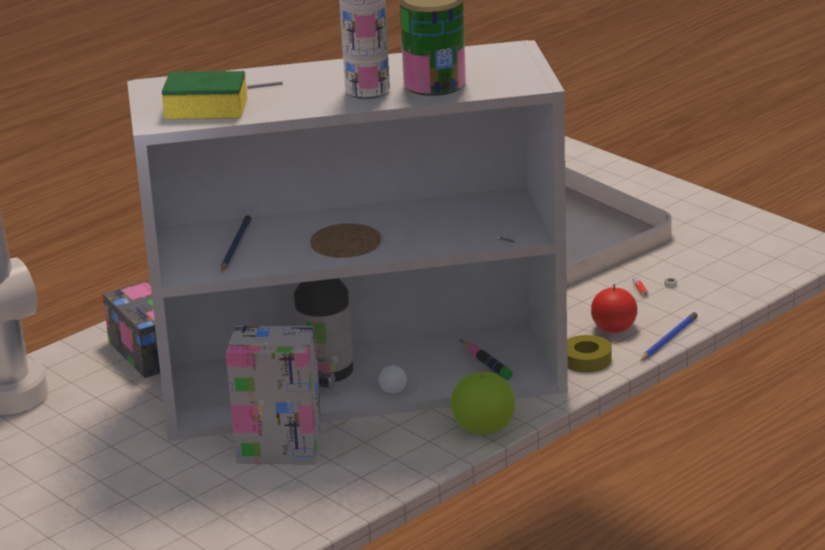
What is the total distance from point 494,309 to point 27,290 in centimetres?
60.5

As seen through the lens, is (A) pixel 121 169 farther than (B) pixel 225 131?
Yes

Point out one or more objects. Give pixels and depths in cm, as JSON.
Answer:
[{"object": "coaster", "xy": [345, 240], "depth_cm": 259.0}, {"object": "marker", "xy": [488, 360], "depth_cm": 269.4}]

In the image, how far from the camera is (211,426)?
2.604 m

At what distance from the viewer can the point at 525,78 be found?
251.6 cm

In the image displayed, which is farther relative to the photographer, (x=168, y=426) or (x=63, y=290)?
(x=63, y=290)

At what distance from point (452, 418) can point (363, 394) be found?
11.9 centimetres

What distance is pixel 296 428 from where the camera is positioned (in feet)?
8.265

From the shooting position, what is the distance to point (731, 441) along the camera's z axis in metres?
3.825

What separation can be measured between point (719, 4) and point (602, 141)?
0.961m

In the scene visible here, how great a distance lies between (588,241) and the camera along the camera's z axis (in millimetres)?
3026

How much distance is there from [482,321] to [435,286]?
0.280 feet

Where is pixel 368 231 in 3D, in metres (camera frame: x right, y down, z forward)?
(-0.054, -0.053, 2.608)

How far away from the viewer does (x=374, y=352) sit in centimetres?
274.9

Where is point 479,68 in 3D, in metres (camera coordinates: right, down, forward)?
(0.080, -0.248, 2.551)

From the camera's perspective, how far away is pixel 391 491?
8.141ft

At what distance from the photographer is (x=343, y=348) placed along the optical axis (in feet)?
8.770

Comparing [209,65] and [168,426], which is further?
[209,65]
